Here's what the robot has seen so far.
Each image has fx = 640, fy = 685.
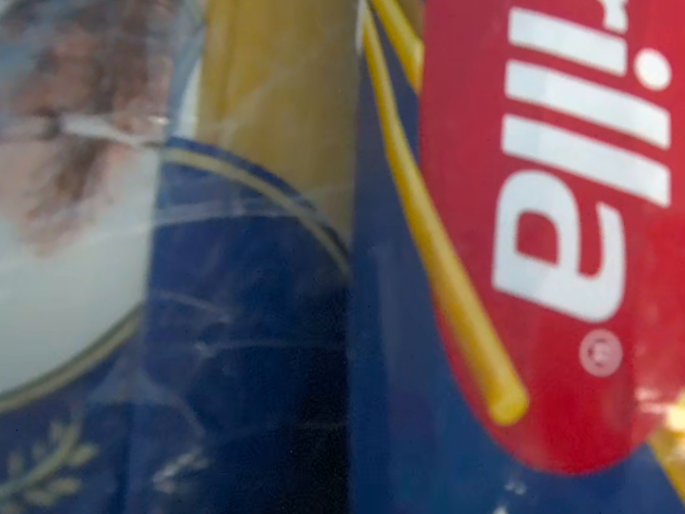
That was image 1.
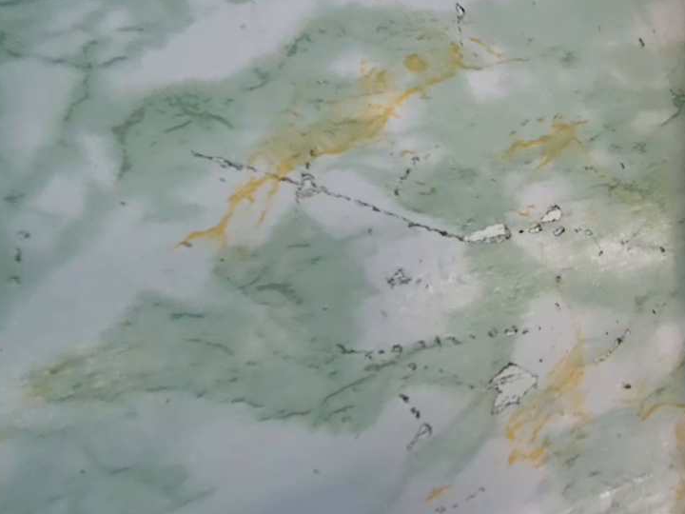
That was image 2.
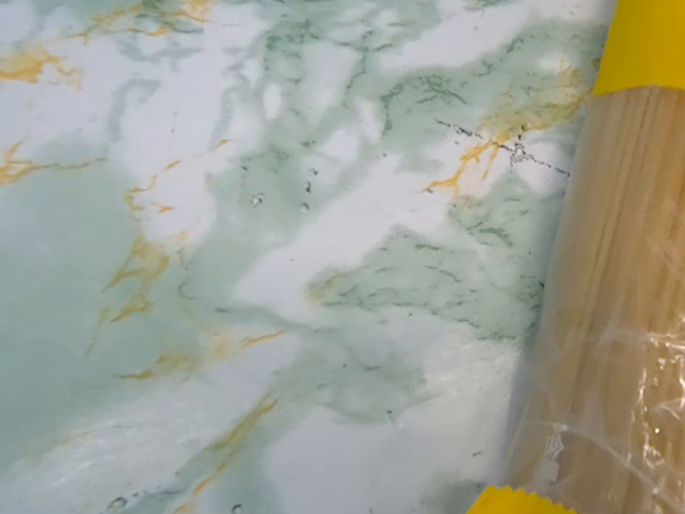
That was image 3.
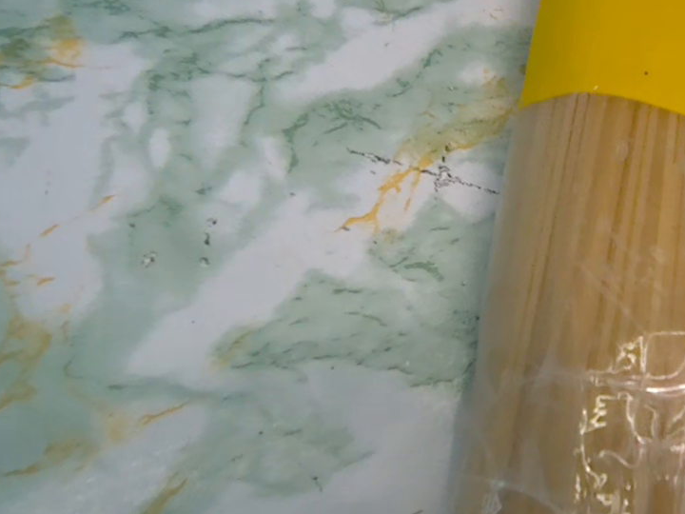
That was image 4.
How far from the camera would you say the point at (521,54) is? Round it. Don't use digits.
Seventeen centimetres
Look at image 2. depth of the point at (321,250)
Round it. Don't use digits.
Sixteen centimetres
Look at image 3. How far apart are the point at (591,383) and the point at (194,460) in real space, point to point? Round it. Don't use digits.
Nine centimetres
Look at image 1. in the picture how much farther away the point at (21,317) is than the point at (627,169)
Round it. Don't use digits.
Two centimetres
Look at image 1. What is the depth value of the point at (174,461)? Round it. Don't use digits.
Seven centimetres
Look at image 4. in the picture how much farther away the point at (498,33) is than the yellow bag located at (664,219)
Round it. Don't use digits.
Five centimetres
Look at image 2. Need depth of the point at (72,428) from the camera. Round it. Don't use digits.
Sixteen centimetres
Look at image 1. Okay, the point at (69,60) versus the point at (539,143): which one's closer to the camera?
The point at (539,143)
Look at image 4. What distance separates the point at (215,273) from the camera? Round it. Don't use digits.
Sixteen centimetres
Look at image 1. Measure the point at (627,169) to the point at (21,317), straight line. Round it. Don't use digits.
Six centimetres
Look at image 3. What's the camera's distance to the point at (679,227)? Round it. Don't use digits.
Thirteen centimetres
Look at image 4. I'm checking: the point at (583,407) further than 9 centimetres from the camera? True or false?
True
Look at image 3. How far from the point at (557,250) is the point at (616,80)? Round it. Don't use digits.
Four centimetres
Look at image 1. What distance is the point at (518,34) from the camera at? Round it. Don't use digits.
Six centimetres
